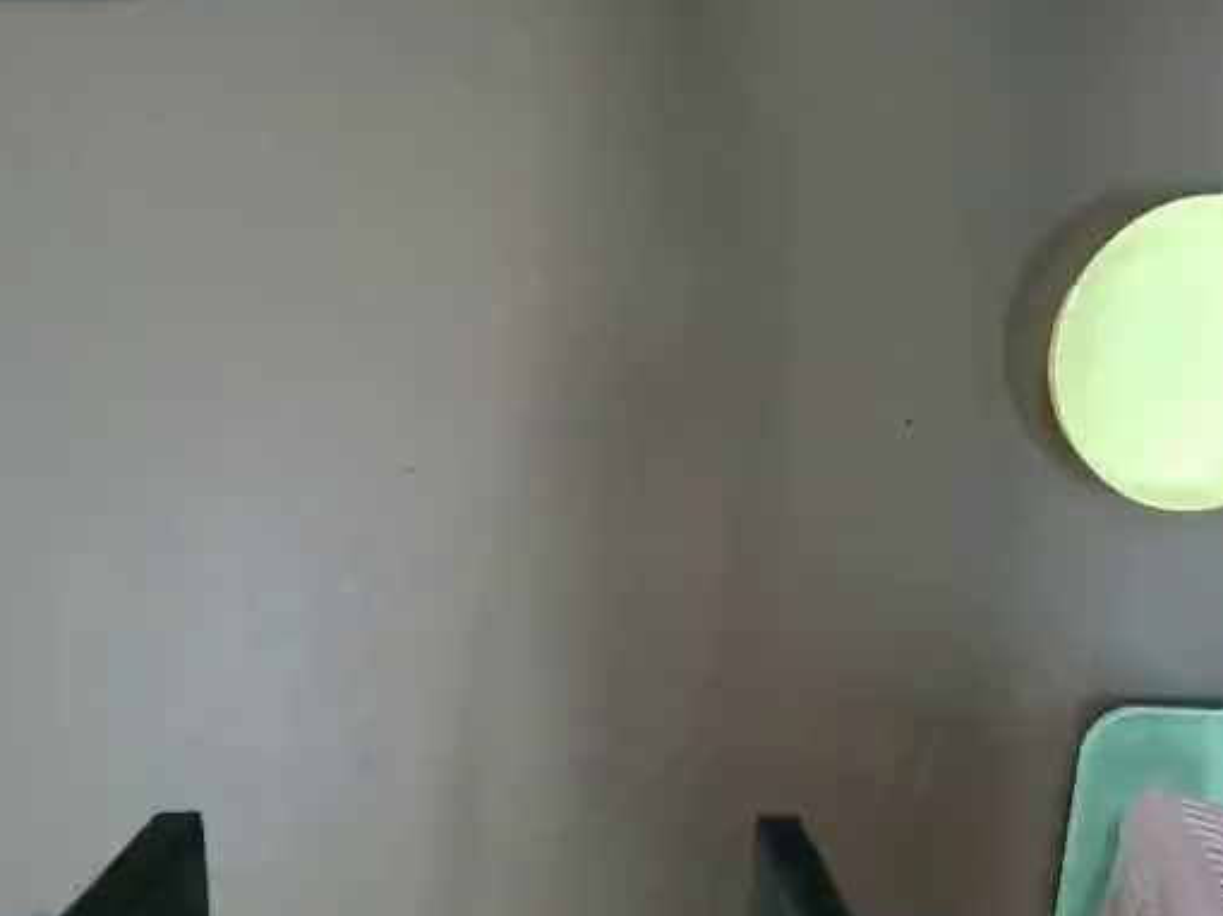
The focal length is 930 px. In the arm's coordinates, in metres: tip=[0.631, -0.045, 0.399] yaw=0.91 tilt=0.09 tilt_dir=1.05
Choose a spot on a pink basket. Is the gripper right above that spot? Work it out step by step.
Pink basket: pixel (1197, 910)
Where the gripper would land: (473, 536)
Gap right in the image ≈ 0.330 m
Gap up in the image ≈ -0.158 m
Image right, in the arm's axes = (cos(yaw), sin(yaw)) = (cos(0.91), sin(0.91)) = (0.614, 0.790)
Image up, in the arm's axes = (-sin(yaw), cos(yaw)) = (-0.790, 0.614)
Move = gap right · image right + gap up · image up = 0.330 · (0.614, 0.790) + (-0.158) · (-0.790, 0.614) = (0.327, 0.164) m
New position = tip + move = (0.631, -0.045) + (0.327, 0.164) = (0.958, 0.119) m
Length of the move = √(0.327² + 0.164²) = 0.366 m
Lined up (within 0.02 m)? 0.366 ≥ 0.02, so no
